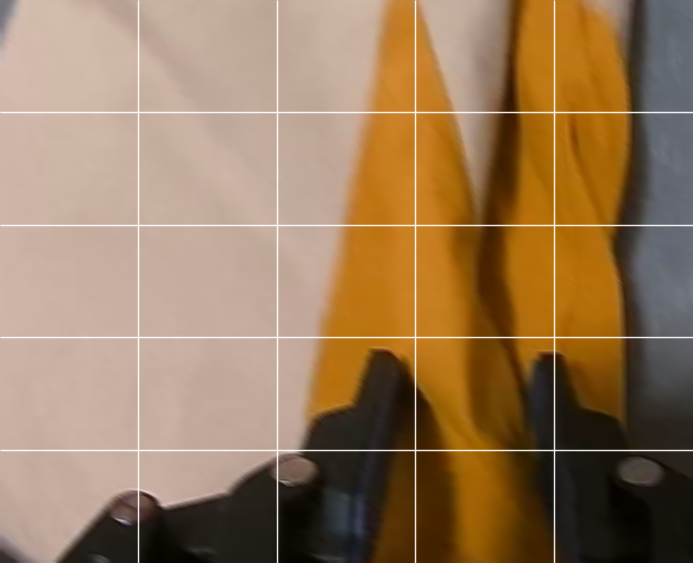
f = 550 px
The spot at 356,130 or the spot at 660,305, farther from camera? spot at 660,305
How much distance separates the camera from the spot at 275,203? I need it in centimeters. 15.2
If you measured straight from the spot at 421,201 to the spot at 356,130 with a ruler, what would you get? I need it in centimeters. 3.3
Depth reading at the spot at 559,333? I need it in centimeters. 12.2
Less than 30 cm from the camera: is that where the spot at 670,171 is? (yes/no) yes
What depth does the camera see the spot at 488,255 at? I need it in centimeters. 12.8
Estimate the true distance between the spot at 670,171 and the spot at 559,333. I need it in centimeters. 10.1
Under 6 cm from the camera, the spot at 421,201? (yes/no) no
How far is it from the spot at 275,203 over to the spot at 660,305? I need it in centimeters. 13.2
